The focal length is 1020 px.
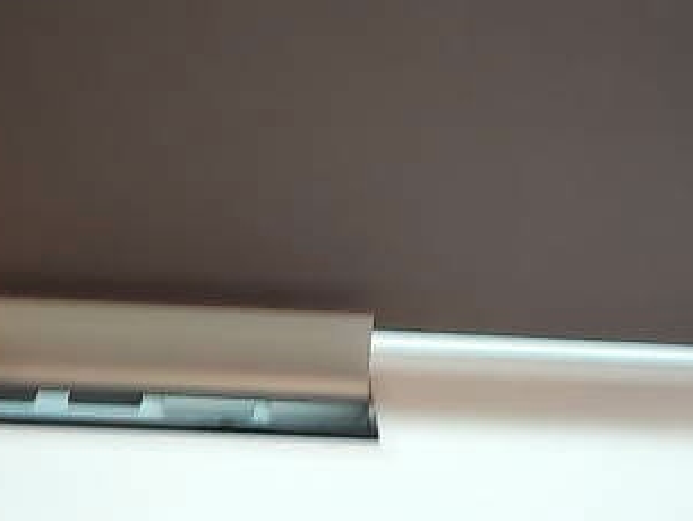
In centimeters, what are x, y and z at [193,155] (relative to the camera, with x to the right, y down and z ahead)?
(-11.9, -8.2, 79.4)

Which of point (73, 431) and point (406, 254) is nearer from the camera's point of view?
point (73, 431)

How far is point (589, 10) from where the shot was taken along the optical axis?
76.3cm

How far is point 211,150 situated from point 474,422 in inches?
11.48

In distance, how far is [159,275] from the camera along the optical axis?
32.98 inches

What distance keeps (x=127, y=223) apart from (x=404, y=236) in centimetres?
22.3

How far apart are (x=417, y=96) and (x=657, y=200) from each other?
0.21m

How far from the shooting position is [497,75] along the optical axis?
2.560 feet

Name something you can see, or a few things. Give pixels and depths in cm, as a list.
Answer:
- grey partitions [259,123]: 78.6 cm

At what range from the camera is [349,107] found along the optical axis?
78.5cm

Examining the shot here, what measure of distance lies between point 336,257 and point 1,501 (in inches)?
12.74

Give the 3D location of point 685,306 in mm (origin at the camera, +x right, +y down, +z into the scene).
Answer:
(280, 38, 878)

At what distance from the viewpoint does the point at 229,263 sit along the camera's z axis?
836 millimetres

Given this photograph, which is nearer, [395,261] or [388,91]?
[388,91]

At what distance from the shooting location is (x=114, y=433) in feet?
2.43

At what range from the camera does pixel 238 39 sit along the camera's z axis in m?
0.76

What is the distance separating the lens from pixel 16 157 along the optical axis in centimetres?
78.5
